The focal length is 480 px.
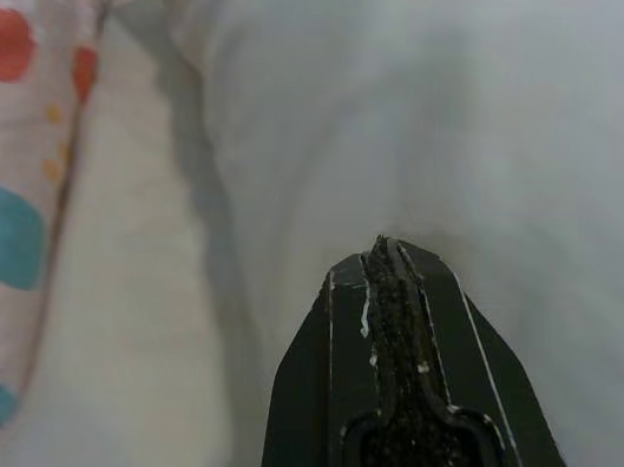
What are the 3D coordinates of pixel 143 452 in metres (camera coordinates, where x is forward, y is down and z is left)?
(0.206, 0.090, 0.069)

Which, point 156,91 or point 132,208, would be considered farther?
point 156,91

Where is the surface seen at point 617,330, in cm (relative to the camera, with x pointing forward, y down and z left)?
(7.9, 1.6, -5.1)

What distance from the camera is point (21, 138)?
0.276 m

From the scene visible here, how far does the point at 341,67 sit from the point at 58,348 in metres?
0.195

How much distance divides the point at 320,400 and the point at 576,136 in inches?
2.84

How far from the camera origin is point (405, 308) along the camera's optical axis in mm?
74

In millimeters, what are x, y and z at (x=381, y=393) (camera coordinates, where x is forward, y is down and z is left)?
(64, 21, -9)

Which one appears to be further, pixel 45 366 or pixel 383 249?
pixel 45 366

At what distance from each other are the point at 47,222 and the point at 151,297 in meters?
0.083

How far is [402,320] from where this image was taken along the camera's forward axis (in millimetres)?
72

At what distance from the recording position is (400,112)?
11.5 cm

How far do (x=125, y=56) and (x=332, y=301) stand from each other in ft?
1.299

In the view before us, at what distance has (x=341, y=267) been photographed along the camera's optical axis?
0.090 meters

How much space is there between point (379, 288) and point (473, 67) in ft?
0.200

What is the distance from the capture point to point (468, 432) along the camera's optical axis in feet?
0.192

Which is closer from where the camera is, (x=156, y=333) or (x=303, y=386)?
(x=303, y=386)

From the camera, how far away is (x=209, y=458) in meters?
0.201

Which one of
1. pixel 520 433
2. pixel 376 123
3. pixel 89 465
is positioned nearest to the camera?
pixel 520 433

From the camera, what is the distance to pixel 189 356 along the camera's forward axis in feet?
0.751

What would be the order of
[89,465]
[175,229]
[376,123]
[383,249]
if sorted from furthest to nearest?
[175,229] > [89,465] > [376,123] > [383,249]

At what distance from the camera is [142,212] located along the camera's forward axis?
0.950 feet
